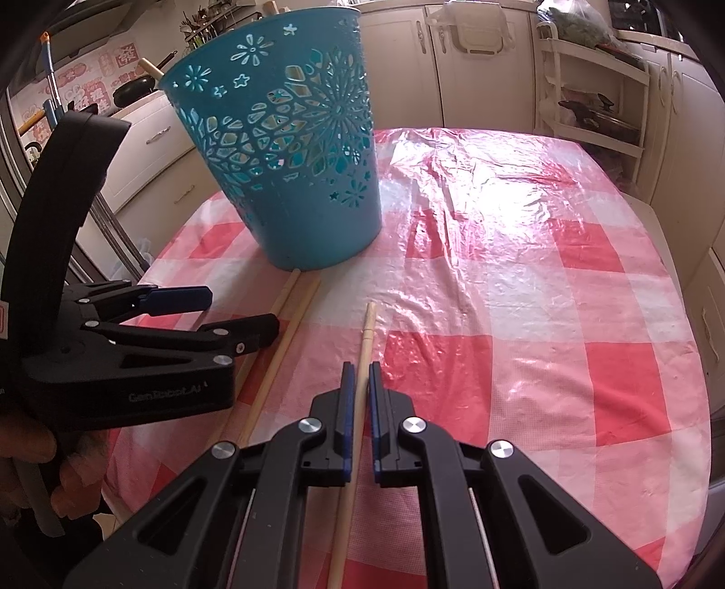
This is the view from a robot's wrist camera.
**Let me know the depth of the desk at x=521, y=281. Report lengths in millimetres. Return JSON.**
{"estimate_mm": 147}

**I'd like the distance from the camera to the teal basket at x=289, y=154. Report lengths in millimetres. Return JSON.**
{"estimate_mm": 122}

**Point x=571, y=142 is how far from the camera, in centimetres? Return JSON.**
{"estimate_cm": 25.8}

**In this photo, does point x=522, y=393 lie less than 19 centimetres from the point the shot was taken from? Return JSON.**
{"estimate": true}

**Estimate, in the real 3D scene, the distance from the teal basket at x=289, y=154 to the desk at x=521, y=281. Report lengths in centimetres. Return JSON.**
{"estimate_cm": 14.7}

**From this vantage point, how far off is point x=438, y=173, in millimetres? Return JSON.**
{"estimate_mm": 244}

